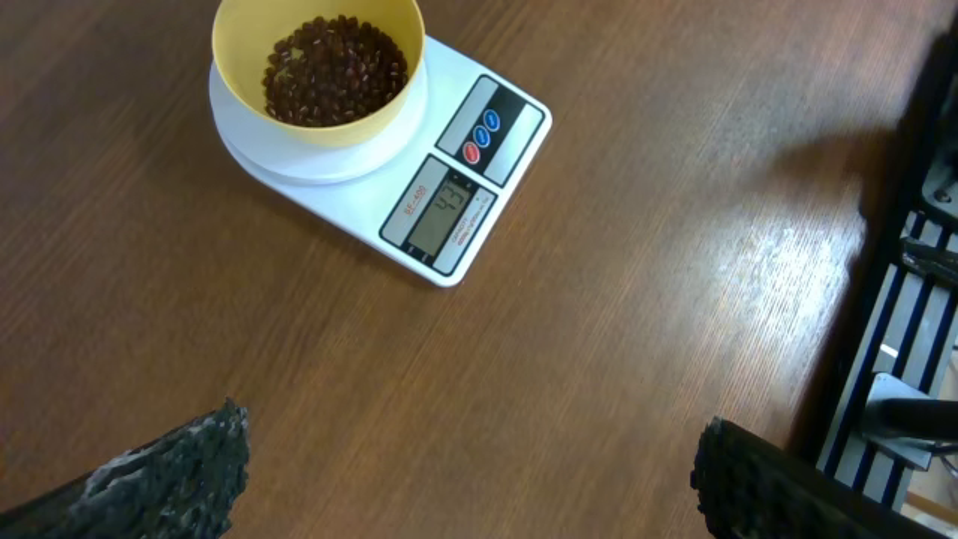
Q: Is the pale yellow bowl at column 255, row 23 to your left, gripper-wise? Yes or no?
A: Yes.
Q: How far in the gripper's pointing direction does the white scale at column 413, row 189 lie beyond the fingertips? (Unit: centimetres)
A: Approximately 24.7 cm.
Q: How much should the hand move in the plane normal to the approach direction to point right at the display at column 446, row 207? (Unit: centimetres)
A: In gripper coordinates, pointing the fingers straight at the display at column 446, row 207 calls for a shift of 2.2 cm to the left and 3.4 cm down.
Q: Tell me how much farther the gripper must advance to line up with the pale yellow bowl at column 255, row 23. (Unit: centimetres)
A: Looks like 26.3 cm.
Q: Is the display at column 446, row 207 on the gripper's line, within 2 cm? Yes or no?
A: No.
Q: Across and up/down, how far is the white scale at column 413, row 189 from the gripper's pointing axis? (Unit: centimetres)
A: Aligning the claw with the white scale at column 413, row 189 in the gripper's frame takes 4.4 cm to the left and 2.3 cm down.
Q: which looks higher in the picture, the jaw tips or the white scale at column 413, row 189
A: The white scale at column 413, row 189 is higher in the picture.
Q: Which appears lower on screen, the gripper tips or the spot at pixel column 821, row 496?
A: In the image, the spot at pixel column 821, row 496 appears lower than the gripper tips.
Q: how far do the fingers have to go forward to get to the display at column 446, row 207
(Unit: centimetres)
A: About 24.4 cm along the axis.
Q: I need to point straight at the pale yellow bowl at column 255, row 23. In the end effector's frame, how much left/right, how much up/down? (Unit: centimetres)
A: It's 13.9 cm to the left and 7.8 cm up in the gripper's frame.
